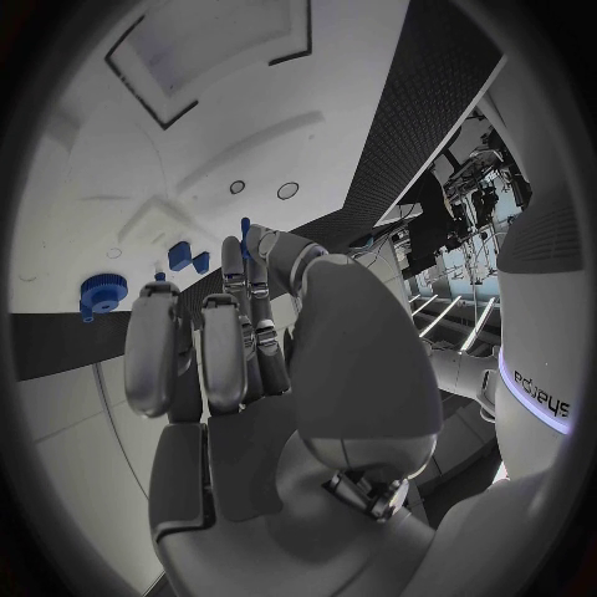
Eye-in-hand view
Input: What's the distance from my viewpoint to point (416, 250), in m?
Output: Its depth is about 1.011 m.
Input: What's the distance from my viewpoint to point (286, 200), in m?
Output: Its depth is about 0.167 m.
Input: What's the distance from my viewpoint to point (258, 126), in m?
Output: Its depth is about 0.080 m.
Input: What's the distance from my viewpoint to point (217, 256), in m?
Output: Its depth is about 0.215 m.
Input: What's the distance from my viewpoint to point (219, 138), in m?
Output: Its depth is about 0.077 m.
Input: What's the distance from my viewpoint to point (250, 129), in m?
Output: Its depth is about 0.081 m.
